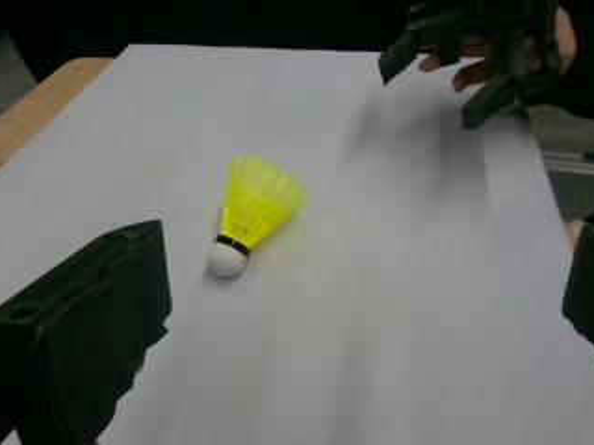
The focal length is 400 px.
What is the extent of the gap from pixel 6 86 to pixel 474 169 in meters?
2.13

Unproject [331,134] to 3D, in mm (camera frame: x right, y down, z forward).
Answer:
(35, -88, 401)

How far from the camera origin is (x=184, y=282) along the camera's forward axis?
292 mm

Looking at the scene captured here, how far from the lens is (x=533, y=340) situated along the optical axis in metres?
0.24

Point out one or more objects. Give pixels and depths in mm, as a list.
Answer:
- white cork (227, 260): 279 mm

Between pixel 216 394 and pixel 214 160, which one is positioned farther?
pixel 214 160

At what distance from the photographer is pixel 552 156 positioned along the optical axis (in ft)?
4.45

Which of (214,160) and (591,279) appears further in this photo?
(214,160)

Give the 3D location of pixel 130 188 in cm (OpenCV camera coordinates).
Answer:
(-14.5, -3.0, 36.6)

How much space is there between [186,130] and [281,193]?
0.18 metres

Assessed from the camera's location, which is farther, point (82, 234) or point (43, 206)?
point (43, 206)

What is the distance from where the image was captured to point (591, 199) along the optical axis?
3.987 ft

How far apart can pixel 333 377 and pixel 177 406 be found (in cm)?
9.0

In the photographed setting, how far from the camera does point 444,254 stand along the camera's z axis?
0.29 m

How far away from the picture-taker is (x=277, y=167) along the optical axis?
0.29 m

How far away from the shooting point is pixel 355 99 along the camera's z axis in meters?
0.44

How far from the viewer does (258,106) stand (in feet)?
1.46

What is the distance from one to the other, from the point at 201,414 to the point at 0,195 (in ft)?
0.92
